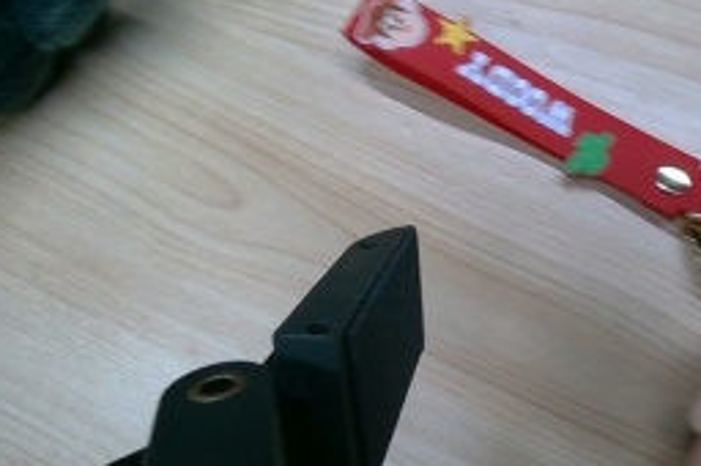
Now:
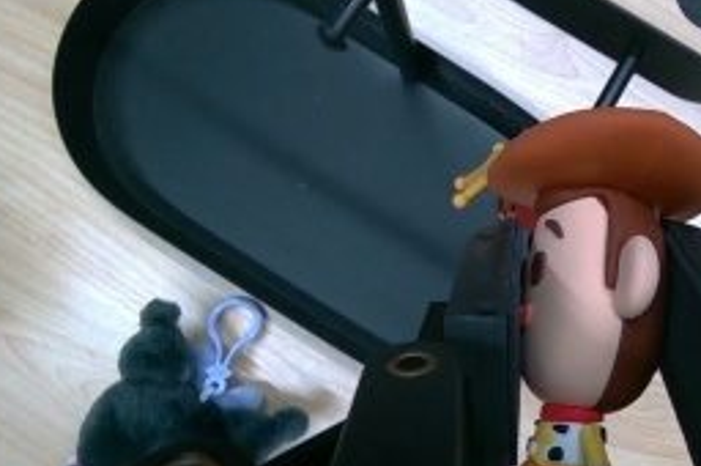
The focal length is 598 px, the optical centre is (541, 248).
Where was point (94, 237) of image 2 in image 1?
out of view
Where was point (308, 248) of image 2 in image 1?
out of view
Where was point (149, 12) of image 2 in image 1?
out of view
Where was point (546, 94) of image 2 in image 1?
out of view
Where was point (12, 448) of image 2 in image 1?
out of view
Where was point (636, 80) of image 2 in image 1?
out of view
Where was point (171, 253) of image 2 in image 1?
out of view
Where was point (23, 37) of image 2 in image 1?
out of view
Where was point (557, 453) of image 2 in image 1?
moved
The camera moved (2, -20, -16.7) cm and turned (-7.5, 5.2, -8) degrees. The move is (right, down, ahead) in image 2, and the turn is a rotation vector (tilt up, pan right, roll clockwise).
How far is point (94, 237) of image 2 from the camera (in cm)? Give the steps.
Match in image 1: out of view, so can't triangulate
Depth ~ 31.7 cm
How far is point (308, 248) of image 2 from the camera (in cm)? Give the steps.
Match in image 1: out of view, so can't triangulate
Depth ~ 32.3 cm
